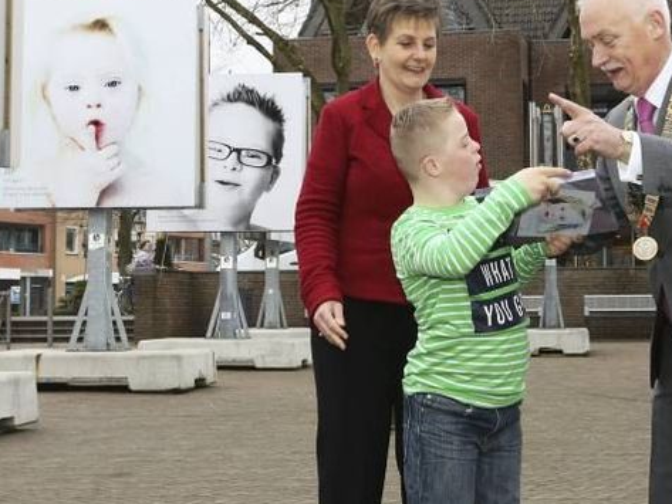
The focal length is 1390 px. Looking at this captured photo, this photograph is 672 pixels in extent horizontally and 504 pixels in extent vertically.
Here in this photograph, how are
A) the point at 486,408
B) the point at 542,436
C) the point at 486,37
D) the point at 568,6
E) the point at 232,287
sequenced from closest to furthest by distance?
the point at 486,408 < the point at 542,436 < the point at 232,287 < the point at 568,6 < the point at 486,37

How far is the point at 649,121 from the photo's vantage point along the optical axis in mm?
3506

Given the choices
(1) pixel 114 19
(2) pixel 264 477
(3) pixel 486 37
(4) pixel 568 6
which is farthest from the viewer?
(3) pixel 486 37

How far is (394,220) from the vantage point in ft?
12.7

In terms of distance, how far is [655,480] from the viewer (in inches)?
144

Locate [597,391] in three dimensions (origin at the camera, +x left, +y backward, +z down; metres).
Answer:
(-2.83, -14.89, 1.51)

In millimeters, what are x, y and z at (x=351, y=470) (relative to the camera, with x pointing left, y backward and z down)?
(-45, -3857, 602)

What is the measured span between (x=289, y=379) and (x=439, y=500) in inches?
538

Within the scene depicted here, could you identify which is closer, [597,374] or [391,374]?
[391,374]

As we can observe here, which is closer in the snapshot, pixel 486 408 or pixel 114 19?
pixel 486 408

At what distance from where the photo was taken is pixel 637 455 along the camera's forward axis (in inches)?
361

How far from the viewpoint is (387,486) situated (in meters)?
7.97

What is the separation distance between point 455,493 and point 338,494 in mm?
436

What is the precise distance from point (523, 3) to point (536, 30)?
2.67 feet

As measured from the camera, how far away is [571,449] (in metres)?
9.55

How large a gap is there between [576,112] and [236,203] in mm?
17568

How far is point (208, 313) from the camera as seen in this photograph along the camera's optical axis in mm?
27828

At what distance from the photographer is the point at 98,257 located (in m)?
15.4

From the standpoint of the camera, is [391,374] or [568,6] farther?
[568,6]

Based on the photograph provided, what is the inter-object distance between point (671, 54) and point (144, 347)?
15.9m

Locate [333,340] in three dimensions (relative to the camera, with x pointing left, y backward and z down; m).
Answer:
(0.01, -3.68, 0.23)

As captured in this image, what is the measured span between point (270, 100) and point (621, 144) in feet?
58.9

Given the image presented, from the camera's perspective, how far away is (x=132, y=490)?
302 inches
